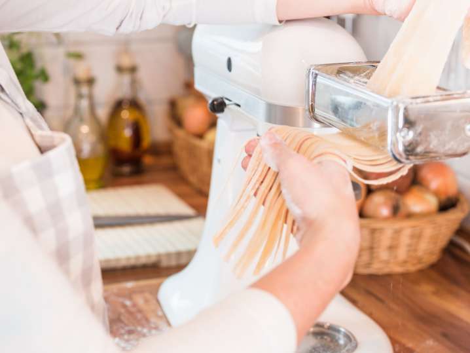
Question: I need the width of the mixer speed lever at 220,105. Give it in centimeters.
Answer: 2 centimeters

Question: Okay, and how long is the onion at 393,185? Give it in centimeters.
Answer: 8 centimeters

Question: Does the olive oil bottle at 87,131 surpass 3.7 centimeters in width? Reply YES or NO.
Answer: YES

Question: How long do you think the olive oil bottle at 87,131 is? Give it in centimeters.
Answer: 24 centimeters

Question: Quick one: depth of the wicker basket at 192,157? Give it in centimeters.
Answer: 222 centimeters

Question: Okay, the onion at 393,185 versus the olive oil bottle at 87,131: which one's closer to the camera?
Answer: the onion

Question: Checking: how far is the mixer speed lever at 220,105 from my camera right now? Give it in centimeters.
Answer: 146 centimeters

